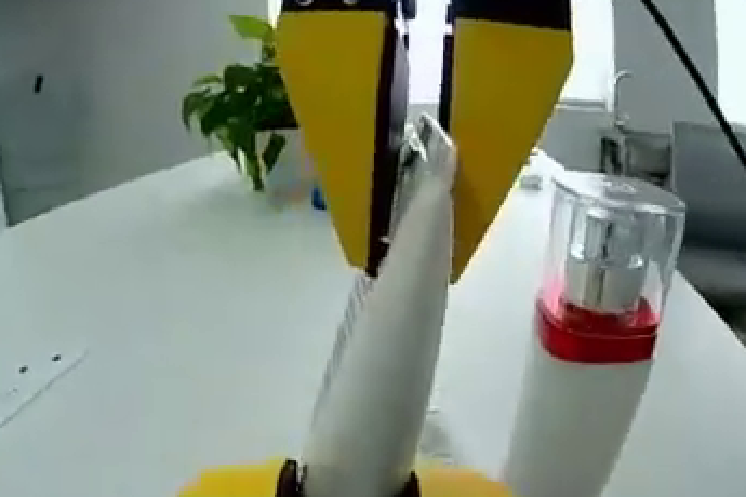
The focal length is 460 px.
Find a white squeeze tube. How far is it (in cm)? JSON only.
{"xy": [370, 409], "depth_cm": 8.0}
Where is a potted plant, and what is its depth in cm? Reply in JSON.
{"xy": [236, 106], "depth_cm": 79.9}
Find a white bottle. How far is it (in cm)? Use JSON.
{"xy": [615, 225], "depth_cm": 10.6}
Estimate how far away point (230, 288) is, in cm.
46.8
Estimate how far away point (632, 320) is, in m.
0.113
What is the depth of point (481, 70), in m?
0.069
